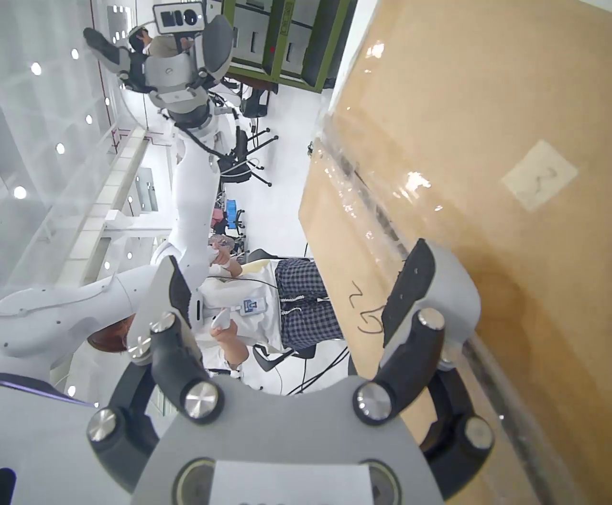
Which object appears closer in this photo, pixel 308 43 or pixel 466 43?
pixel 466 43

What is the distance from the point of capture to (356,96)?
0.560ft

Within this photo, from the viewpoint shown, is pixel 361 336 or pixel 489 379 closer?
pixel 489 379

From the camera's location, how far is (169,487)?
0.042m

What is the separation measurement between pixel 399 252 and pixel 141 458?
0.479 ft

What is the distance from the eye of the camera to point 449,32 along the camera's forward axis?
0.099 meters

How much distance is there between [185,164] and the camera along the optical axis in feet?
1.297

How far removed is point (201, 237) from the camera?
482 millimetres

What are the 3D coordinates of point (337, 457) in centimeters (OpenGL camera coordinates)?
(0.9, -4.7, -4.7)

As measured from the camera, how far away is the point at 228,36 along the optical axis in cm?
22.4

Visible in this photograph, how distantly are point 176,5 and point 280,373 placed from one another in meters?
2.967

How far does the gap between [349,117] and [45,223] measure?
5.744m

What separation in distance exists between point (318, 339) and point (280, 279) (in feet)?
0.943

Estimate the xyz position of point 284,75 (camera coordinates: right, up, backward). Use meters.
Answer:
(-0.082, 1.215, -1.588)

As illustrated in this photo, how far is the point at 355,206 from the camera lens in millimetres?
185

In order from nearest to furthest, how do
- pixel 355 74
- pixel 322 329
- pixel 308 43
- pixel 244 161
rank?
pixel 355 74, pixel 322 329, pixel 308 43, pixel 244 161

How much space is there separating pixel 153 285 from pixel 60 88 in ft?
20.807

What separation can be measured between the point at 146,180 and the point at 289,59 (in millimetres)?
5231

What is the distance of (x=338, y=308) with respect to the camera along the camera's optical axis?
0.221 meters

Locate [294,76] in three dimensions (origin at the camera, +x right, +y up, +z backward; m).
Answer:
(-0.010, 1.230, -1.616)

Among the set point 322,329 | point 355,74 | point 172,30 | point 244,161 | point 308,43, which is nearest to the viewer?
point 355,74

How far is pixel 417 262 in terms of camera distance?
0.089 metres

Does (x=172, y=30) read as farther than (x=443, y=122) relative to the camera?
Yes
